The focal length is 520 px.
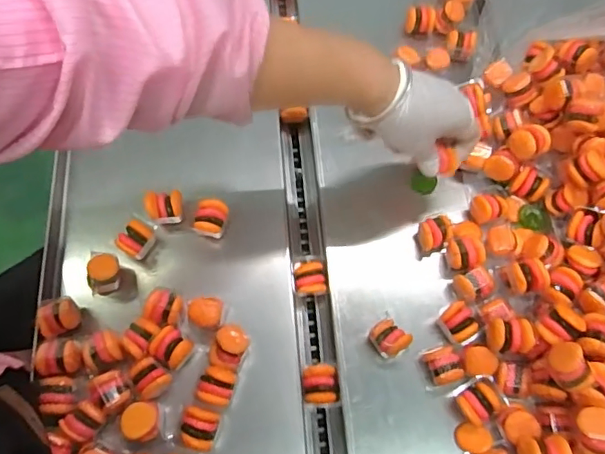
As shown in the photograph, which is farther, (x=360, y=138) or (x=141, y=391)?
(x=360, y=138)

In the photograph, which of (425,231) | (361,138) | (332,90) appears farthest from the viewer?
(361,138)

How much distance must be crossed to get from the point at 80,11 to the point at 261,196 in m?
0.263

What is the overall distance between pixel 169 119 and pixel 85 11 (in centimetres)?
8.5

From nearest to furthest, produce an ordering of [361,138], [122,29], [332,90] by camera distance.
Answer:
[122,29] < [332,90] < [361,138]

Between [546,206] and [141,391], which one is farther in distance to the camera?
[546,206]

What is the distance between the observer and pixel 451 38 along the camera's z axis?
610mm

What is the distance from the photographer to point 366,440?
0.453 meters

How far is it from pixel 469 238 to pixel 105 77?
350 mm

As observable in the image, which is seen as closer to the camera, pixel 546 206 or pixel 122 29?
pixel 122 29

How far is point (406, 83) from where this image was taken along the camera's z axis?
1.334ft

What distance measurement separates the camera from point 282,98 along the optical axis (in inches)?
15.17

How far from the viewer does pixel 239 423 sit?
0.749m

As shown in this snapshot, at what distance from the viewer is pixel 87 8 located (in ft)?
1.005

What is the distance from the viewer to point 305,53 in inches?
14.46

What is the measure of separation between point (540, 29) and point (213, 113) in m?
0.400

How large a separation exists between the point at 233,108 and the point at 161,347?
22.1cm

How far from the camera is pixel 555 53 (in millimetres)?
546

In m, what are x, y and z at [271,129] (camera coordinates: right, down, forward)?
(-0.033, -0.105, 0.559)

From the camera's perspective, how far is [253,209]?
1.733 feet

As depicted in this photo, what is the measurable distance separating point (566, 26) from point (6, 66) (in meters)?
0.539

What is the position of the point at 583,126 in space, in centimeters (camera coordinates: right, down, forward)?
(26.8, -9.6, 49.4)

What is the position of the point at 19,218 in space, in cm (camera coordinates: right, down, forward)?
(-75.6, -2.2, 138.5)
